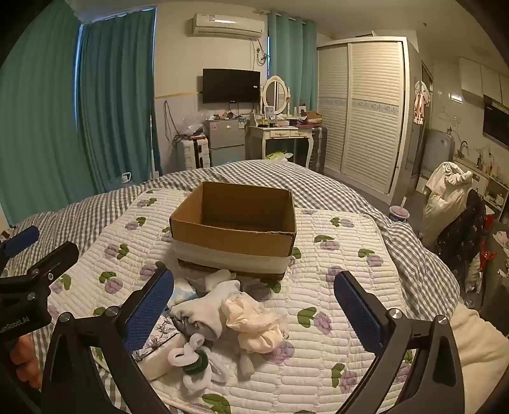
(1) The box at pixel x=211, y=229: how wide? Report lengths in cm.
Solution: My estimate is 21.2 centimetres.
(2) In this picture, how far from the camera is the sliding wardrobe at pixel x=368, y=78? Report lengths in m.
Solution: Estimated at 1.626 metres.
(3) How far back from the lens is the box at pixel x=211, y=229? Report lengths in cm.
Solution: Somewhere near 30.8 centimetres.
